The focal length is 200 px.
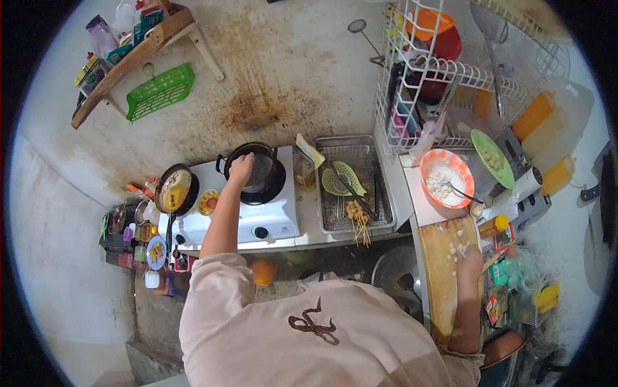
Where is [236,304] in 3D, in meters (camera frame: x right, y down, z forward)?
(-0.093, 0.127, 0.201)

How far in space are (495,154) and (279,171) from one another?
2.566 ft

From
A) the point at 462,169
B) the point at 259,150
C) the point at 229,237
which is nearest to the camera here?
the point at 229,237

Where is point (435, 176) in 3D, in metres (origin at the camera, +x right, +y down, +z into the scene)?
(0.370, -0.067, 0.518)

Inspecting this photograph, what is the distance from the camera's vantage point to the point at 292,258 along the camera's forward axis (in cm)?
127.0

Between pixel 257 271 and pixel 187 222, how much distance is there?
0.67 meters

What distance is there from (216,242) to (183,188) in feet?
2.00

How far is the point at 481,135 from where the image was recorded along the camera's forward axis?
0.39 metres

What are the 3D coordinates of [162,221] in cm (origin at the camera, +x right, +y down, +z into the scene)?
(-72.3, 10.8, 74.1)

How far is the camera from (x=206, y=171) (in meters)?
0.79

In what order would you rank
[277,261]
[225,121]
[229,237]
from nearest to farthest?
[229,237]
[225,121]
[277,261]

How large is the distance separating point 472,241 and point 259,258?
1207 mm

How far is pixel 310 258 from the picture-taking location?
4.239ft

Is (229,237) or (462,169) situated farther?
(462,169)

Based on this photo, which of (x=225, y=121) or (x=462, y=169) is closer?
(x=462, y=169)

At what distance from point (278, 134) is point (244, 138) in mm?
155

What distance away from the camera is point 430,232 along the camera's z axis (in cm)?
45.5

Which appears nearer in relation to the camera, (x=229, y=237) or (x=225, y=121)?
(x=229, y=237)

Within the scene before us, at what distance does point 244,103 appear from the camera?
638mm

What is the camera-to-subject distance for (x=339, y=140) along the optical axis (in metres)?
0.89

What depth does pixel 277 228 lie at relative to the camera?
2.381 ft

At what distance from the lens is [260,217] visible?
2.358 ft

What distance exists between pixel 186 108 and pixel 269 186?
0.47m
